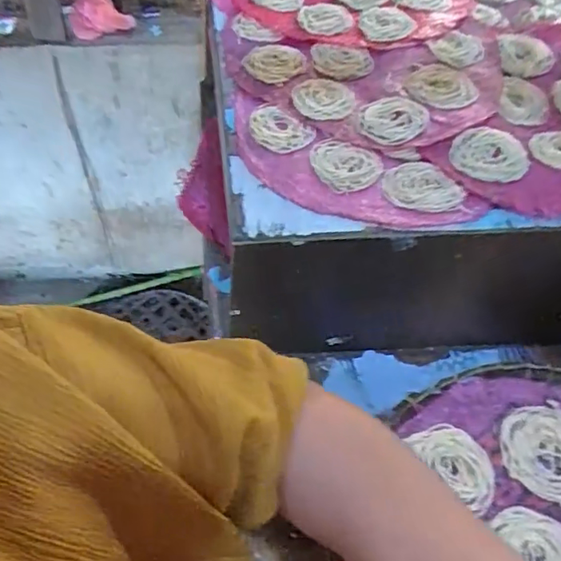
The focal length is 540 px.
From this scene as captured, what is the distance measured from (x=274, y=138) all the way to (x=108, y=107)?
711 mm

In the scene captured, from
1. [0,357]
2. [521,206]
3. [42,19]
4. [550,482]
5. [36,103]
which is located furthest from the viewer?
[36,103]

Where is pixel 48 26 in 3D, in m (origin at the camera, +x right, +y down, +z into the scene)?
(-0.442, -0.482, 0.996)

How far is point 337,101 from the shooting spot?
0.62 meters

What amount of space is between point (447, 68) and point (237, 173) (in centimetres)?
30.2

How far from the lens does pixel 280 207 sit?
53.6 cm

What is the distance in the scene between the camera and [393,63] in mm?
674

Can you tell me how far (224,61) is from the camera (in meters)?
0.66

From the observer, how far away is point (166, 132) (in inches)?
47.94

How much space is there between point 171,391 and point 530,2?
77.2 centimetres

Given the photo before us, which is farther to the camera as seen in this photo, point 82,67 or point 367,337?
point 82,67

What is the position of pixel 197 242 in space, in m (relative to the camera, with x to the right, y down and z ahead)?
(-0.237, -0.108, 1.519)

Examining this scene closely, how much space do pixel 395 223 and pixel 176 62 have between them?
2.496ft

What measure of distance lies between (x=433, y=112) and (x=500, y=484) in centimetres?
39.1

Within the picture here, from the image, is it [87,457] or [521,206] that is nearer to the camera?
[87,457]

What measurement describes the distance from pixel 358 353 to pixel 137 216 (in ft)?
3.02

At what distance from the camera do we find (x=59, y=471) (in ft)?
0.65

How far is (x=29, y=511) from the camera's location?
18.9cm

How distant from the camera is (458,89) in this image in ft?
2.12

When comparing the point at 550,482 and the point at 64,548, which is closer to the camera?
the point at 64,548

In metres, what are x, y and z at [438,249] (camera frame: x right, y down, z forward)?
(0.153, -0.030, 0.553)

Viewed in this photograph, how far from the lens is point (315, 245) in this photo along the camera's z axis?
53.3cm

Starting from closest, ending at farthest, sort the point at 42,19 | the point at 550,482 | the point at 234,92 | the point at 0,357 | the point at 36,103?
the point at 0,357
the point at 550,482
the point at 234,92
the point at 42,19
the point at 36,103
